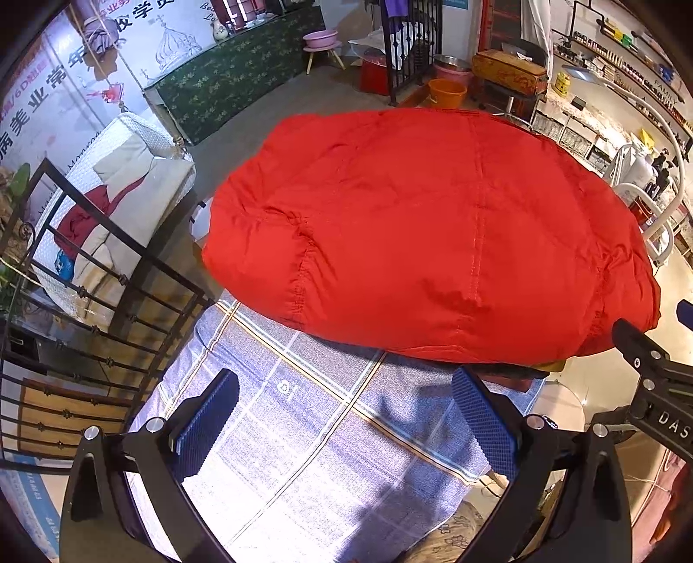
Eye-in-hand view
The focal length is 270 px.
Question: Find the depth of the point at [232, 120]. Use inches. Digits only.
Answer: 73.5

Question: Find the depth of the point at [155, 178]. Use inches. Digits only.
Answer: 42.9

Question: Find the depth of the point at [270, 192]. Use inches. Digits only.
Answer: 9.3

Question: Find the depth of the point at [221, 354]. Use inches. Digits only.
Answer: 19.4

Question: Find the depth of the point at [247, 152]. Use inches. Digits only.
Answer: 62.2

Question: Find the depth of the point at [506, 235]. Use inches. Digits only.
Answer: 7.0

